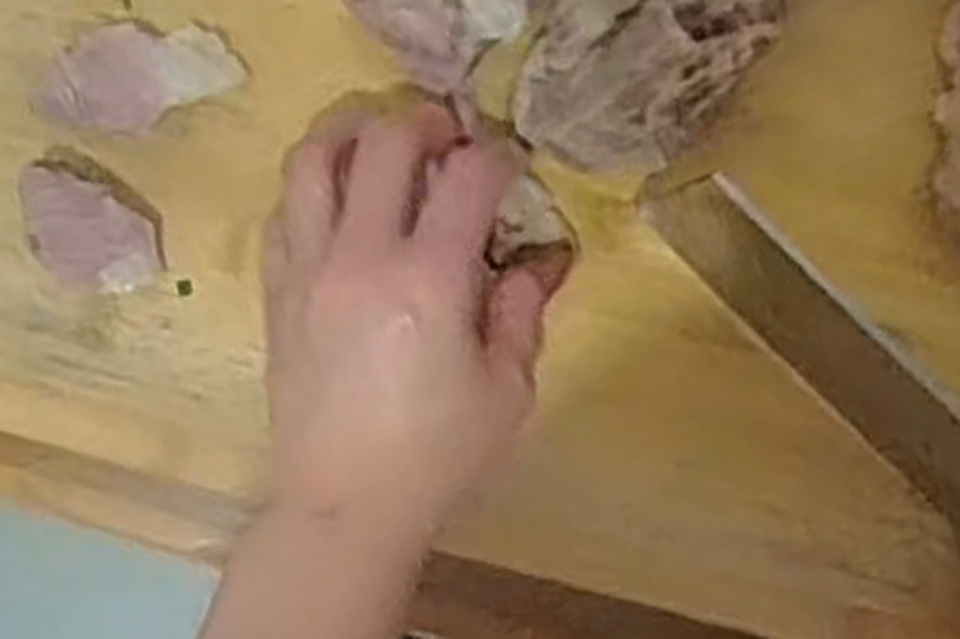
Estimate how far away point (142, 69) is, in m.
0.451
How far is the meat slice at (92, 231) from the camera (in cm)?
45.8
